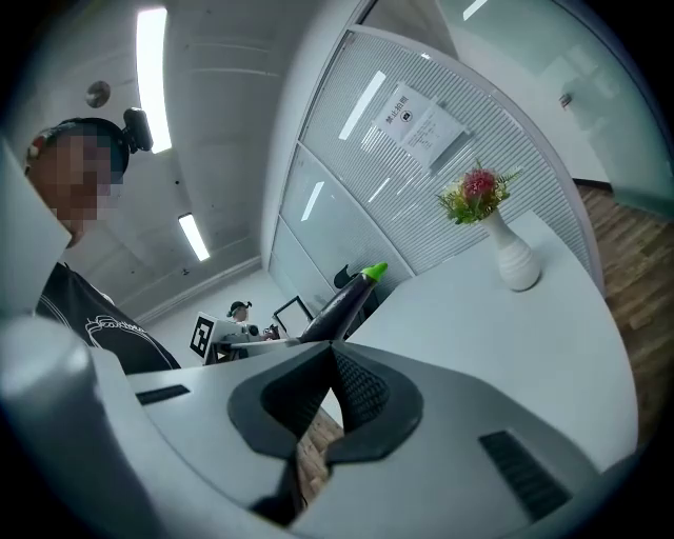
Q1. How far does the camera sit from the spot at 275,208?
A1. 2238 millimeters

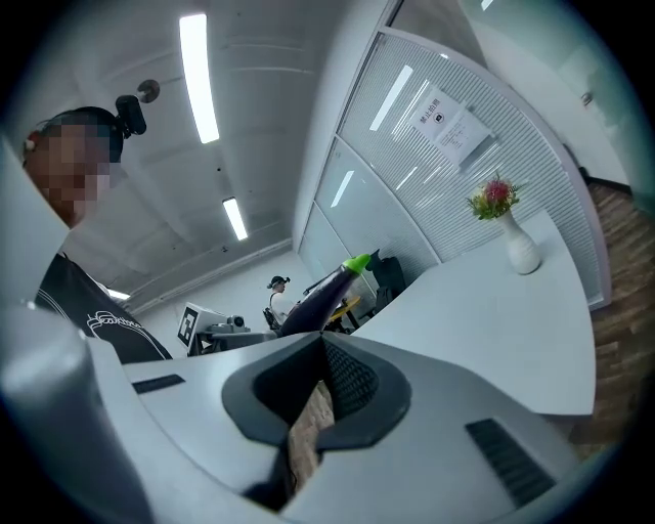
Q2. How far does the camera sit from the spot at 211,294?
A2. 3693 millimeters

